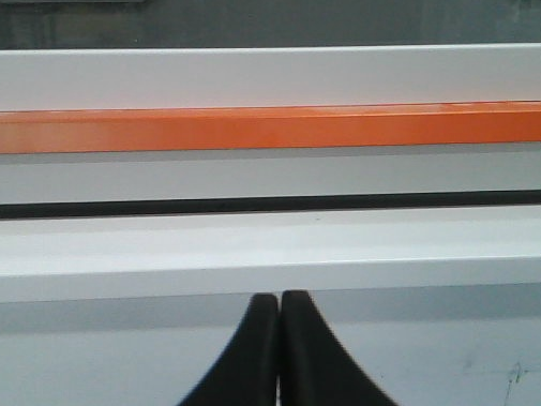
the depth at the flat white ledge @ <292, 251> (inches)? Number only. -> 12.6
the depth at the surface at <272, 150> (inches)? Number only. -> 13.1
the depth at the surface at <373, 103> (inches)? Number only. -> 13.3
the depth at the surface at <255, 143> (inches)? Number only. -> 12.8
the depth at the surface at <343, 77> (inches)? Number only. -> 13.0
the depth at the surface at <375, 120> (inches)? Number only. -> 12.7
